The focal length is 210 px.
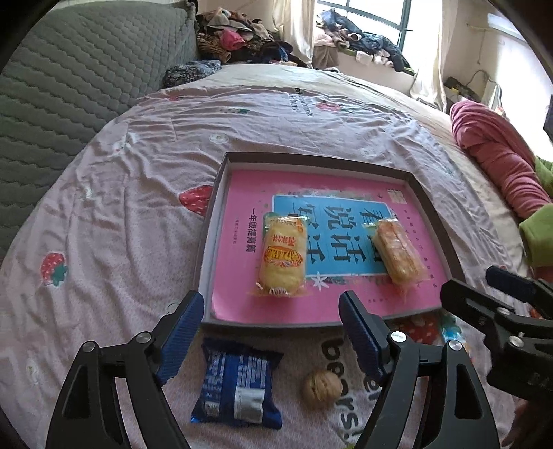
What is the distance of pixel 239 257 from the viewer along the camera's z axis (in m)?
0.22

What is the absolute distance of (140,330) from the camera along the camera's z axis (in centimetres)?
16.3

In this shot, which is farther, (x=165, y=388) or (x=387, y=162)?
(x=387, y=162)

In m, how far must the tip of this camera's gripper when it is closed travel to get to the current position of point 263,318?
0.07

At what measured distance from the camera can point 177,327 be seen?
0.08 metres

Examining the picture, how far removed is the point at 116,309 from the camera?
17.0 cm

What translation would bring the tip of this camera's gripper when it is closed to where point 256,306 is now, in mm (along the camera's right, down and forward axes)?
(-15, 32, 61)

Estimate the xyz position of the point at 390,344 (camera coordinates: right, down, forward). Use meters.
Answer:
(0.047, 0.043, 0.067)

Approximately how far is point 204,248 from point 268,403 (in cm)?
15.3

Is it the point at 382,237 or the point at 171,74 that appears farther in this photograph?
the point at 171,74

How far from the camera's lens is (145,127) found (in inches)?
15.72

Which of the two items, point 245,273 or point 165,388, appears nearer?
point 165,388

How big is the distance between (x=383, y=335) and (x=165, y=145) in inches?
17.12

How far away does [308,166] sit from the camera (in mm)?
307

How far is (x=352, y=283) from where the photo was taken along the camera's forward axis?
0.21 meters

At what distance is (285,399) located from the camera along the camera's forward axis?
14.3 cm

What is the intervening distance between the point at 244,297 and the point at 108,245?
0.633 ft

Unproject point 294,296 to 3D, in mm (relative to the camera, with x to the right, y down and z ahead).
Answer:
(21, 59, 201)

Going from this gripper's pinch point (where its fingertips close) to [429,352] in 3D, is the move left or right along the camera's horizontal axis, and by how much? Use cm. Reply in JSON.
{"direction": "right", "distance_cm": 6.4}

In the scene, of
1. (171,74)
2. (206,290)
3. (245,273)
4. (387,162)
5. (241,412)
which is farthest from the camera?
(171,74)

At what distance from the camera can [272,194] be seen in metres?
0.28

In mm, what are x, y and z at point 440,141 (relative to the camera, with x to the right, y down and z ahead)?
(628, -353, 552)

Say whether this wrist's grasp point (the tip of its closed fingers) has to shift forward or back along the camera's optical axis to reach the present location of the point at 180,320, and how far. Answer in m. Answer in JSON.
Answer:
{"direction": "back", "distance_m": 0.046}

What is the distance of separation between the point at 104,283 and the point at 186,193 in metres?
0.16

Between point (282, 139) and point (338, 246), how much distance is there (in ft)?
0.80

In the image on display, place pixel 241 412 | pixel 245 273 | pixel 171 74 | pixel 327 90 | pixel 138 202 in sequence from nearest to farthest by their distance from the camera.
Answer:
pixel 241 412, pixel 245 273, pixel 138 202, pixel 327 90, pixel 171 74

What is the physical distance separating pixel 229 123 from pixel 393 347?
1.521 feet
